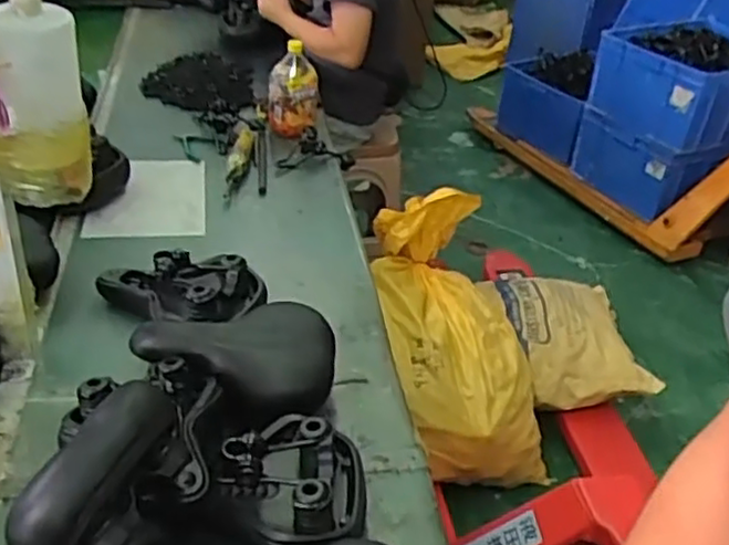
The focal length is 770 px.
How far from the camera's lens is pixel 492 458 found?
1.726 m

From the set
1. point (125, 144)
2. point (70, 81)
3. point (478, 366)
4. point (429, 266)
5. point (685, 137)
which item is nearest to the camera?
point (70, 81)

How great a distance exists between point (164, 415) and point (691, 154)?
7.706 ft

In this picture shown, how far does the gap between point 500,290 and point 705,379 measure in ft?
2.463

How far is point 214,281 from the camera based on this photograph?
3.691 feet

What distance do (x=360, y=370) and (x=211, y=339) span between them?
0.226m

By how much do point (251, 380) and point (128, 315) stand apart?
12.00 inches

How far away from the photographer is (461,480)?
1.730 m

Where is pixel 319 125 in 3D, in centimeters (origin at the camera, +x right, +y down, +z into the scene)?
(-10.4, -33.8, 176.8)

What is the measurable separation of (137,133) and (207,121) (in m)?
0.169

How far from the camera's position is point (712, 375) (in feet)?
7.675

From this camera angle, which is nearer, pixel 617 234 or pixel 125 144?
pixel 125 144

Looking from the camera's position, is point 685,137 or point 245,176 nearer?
point 245,176

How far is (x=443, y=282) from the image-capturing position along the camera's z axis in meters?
1.908

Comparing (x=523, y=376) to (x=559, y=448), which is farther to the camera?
(x=559, y=448)

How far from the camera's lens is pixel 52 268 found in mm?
1147

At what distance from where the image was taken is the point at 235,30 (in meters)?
2.190

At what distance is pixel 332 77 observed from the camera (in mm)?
2140

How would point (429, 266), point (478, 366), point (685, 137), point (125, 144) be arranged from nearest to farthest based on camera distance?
point (125, 144) < point (478, 366) < point (429, 266) < point (685, 137)

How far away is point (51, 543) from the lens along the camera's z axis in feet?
2.104

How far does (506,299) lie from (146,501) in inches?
53.73

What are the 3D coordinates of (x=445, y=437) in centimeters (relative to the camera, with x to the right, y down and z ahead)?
(17.4, 35.5, 166.9)

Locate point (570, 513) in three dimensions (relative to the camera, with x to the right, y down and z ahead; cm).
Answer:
(35.8, 41.9, 134.7)
